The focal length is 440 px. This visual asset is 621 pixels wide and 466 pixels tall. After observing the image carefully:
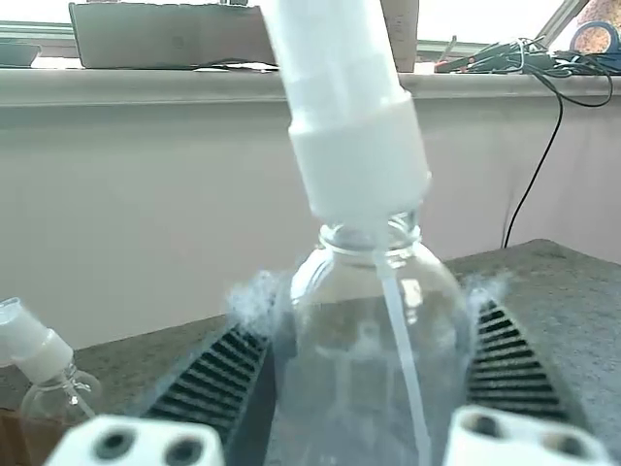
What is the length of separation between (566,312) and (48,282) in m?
0.539

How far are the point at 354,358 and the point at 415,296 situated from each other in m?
0.020

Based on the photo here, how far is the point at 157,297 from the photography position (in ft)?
1.539

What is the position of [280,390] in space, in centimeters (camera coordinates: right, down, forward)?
(-0.8, 4.2, 11.6)

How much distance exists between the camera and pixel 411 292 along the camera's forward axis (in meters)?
0.100

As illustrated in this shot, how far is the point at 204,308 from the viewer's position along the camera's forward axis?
1.624ft

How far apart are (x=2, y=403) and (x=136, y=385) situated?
11.1 centimetres

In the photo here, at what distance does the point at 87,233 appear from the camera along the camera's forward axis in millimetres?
423

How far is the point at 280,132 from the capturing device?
47.9cm

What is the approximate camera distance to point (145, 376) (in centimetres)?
40.3

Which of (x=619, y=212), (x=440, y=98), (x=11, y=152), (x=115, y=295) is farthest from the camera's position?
(x=619, y=212)

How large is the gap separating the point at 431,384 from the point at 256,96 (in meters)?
0.376

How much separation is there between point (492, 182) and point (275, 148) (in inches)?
13.33

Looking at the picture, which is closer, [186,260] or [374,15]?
[374,15]

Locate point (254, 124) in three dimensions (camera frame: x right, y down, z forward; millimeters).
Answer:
(-59, -114, 464)

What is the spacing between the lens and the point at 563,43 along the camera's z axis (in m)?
0.718

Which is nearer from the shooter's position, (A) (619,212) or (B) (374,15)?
(B) (374,15)

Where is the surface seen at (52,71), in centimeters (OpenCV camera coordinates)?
(-20.2, -12.7, 34.5)

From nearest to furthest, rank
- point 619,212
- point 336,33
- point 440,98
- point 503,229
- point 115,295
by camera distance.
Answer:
point 336,33 < point 115,295 < point 440,98 < point 503,229 < point 619,212

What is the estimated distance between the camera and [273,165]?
485mm

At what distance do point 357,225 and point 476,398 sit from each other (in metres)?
0.043

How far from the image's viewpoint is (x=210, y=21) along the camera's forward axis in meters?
0.385

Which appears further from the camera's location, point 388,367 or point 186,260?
point 186,260
